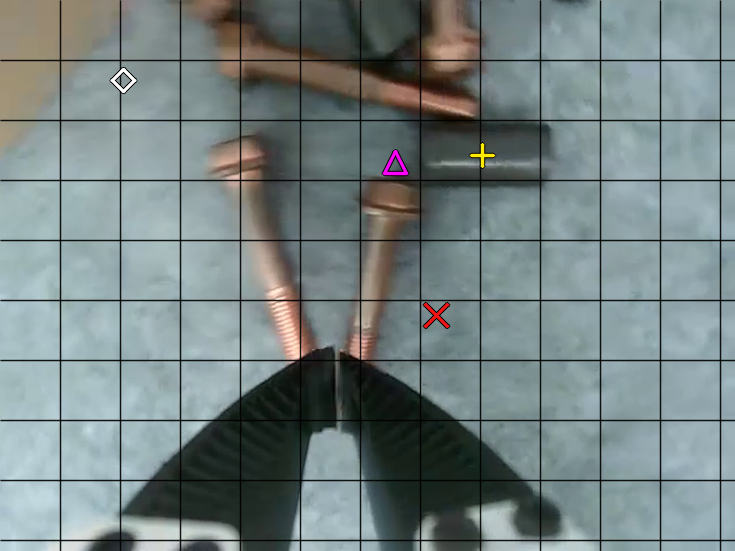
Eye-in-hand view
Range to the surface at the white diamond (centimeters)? 16.2
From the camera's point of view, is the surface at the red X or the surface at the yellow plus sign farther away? surface at the red X
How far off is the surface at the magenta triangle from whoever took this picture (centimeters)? 16.0
